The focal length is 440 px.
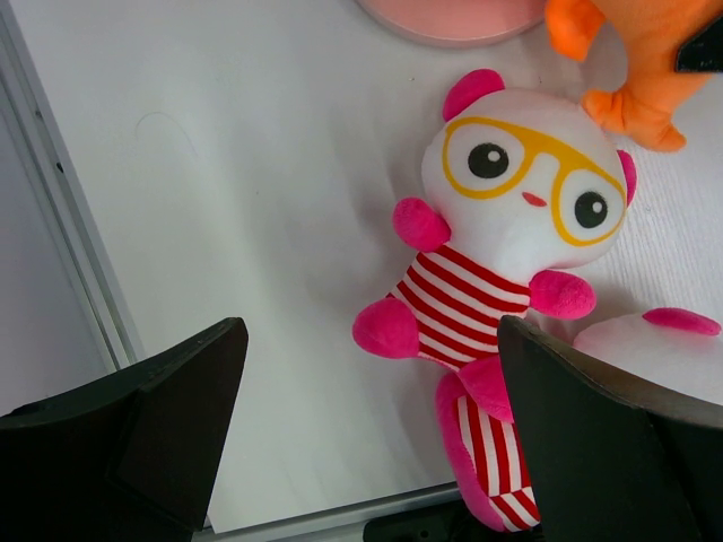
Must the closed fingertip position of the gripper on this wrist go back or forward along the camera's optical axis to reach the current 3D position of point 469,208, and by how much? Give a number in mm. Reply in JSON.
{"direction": "forward", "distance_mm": 100}

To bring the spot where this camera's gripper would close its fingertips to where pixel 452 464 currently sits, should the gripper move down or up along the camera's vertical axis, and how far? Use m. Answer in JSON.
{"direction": "down", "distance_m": 0.105}

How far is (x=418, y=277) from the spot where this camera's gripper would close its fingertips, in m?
0.13

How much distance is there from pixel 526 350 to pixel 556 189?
0.467ft

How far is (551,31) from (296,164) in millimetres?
183

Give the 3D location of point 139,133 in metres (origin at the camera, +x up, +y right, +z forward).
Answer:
(0.105, -0.173, 0.332)

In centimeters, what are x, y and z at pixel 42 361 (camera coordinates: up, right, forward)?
(-7.3, -26.1, 35.1)

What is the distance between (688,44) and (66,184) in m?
0.43

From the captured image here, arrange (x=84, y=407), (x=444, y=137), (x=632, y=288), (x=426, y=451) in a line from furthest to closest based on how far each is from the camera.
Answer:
(x=426, y=451) > (x=632, y=288) > (x=444, y=137) > (x=84, y=407)

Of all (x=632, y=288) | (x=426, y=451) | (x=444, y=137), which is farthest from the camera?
(x=426, y=451)

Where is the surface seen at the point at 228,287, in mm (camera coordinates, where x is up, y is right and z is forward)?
(-12, -108, 343)

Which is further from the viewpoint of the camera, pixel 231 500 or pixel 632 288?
pixel 231 500

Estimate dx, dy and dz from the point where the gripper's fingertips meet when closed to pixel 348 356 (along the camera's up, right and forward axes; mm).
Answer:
(-46, -15, 192)

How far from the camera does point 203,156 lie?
329 millimetres

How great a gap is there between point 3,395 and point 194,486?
30.9 cm

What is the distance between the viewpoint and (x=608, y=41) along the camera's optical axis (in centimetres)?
28.2

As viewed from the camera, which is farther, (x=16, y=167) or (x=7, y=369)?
(x=16, y=167)

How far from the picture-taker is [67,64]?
33.0 centimetres

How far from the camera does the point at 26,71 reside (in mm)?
344

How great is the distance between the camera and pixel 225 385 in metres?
0.13

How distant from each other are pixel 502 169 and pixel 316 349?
19.2cm

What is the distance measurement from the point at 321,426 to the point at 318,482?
0.05 metres

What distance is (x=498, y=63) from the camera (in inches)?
11.54

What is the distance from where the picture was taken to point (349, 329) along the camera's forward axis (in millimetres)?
338

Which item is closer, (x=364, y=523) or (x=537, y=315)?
(x=537, y=315)

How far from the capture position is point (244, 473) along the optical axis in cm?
36.7

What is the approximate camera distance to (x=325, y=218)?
32.6 centimetres
